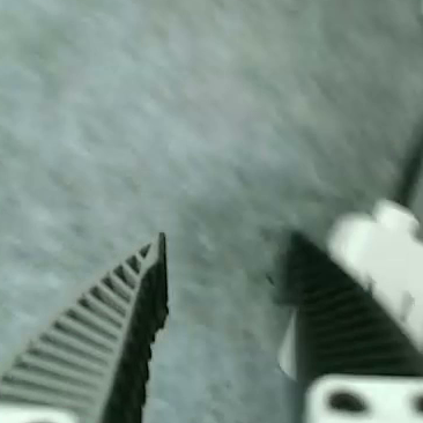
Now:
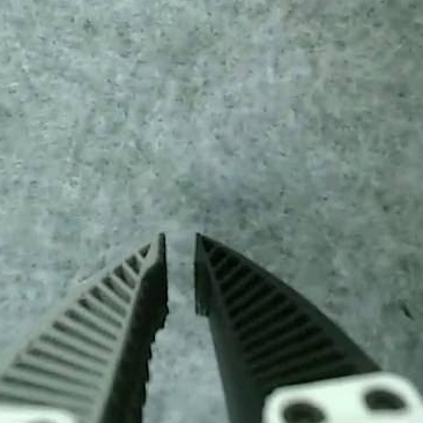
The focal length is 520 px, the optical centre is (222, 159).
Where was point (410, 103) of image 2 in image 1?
[262, 85]
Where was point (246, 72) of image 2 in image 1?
[106, 63]
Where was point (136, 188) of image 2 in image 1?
[4, 181]
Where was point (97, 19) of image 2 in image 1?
out of view
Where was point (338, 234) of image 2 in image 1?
[201, 210]
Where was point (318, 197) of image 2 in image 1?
[181, 177]
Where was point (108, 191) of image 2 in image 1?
out of view
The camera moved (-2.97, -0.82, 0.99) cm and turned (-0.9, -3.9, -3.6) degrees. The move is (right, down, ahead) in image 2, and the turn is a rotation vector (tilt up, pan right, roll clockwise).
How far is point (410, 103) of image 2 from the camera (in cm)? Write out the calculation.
In image 1: (262, 85)
Lens distortion: small
Without the rotation = (262, 85) rotated by (0.9, 3.9, 3.6) degrees = (303, 80)
Shift in x = 303 - 410 = -107 px
Pixels from centre = 303 - 222 = 81 px
Depth = (focal length · move right - pixels from centre · move ahead) / shift = (520 · (-2.97) - 81 · 0.99) / (-107) = (-1544.4 - 80.19) / (-107) = -1624.59 / (-107) = 15.2 cm
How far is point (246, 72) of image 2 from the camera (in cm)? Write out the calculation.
In image 1: (106, 63)
Lens distortion: small
Without the rotation = (106, 63) rotated by (0.9, 3.9, 3.6) degrees = (149, 50)
Shift in x = 149 - 246 = -97 px
Pixels from centre = 149 - 222 = -73 px
Depth = (focal length · move right - pixels from centre · move ahead) / shift = (520 · (-2.97) - (-73) · 0.99) / (-97) = (-1544.4 - (-72.27)) / (-97) = -1472.13 / (-97) = 15.2 cm
